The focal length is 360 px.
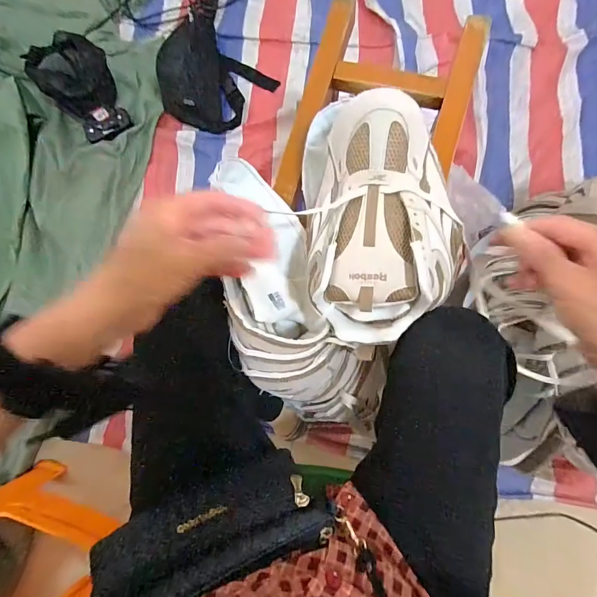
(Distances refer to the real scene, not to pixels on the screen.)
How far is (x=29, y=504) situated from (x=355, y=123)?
85.9cm

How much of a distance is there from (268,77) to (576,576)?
1224 millimetres

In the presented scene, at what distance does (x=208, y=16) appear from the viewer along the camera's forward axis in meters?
0.882

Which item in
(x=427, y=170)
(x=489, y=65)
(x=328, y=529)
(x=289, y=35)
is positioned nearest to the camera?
(x=328, y=529)

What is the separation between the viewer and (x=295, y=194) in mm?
482

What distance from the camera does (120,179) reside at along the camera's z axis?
33.18 inches

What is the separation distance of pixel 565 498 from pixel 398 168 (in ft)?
2.333

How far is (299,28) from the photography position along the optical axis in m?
0.873

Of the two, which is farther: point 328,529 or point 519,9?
point 519,9

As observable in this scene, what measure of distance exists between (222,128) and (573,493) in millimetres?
1037

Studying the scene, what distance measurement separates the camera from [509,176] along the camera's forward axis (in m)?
0.766

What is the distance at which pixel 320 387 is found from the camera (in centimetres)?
42.7

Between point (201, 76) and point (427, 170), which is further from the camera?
point (201, 76)

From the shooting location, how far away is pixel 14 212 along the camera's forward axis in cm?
80.9

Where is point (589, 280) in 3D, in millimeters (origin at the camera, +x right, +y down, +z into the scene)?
(195, -12, 243)

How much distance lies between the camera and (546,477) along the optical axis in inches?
27.31

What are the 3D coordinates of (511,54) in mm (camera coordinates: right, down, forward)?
(466, -533, 793)

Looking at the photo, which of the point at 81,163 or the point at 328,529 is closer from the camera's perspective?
the point at 328,529

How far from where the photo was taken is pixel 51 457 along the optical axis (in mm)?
754

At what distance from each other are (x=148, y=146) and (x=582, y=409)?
3.025 ft

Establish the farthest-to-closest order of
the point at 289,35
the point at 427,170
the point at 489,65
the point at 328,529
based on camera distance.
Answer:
the point at 289,35
the point at 489,65
the point at 427,170
the point at 328,529

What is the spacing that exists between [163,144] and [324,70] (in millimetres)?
504

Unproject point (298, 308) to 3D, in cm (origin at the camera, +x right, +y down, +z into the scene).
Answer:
(0.0, 1.2, 45.5)
